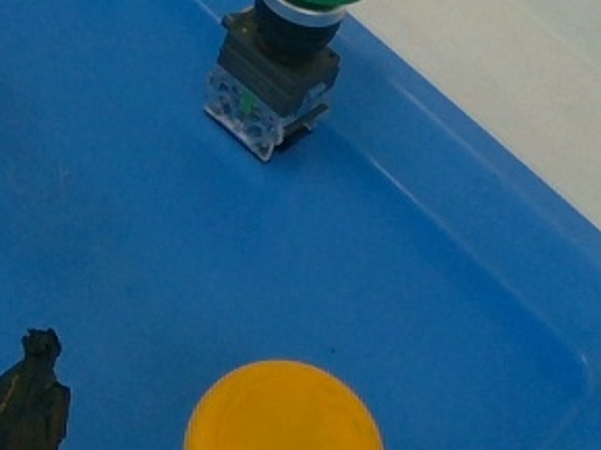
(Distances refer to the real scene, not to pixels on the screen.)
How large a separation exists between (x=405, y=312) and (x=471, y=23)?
19.0cm

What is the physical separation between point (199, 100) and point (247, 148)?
27 mm

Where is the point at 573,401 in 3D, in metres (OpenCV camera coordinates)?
(0.091, 0.059, 0.276)

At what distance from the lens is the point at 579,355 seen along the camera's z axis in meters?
0.29

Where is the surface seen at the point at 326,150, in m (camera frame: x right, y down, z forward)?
(0.010, -0.028, 0.312)

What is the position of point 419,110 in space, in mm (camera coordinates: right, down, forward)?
(43, -42, 300)

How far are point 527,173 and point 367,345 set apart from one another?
8.7 cm

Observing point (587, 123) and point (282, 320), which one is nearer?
point (282, 320)

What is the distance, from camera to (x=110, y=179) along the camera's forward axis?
0.28 meters

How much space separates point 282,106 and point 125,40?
80 mm

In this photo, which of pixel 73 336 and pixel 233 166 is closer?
pixel 73 336

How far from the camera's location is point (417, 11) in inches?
15.73

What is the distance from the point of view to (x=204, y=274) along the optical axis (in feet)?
0.87

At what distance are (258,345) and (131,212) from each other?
0.199ft

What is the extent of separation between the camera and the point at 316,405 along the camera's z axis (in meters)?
0.16

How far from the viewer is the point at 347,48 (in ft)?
1.00

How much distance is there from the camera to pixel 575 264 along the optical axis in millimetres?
283

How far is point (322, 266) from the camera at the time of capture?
0.923ft

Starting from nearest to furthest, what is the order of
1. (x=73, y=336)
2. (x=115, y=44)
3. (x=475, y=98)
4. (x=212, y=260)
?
1. (x=73, y=336)
2. (x=212, y=260)
3. (x=115, y=44)
4. (x=475, y=98)

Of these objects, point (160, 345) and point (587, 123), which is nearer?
point (160, 345)

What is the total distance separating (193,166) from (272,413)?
0.486ft

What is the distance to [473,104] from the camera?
36.5 cm

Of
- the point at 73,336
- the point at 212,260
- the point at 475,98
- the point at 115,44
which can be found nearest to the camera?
the point at 73,336
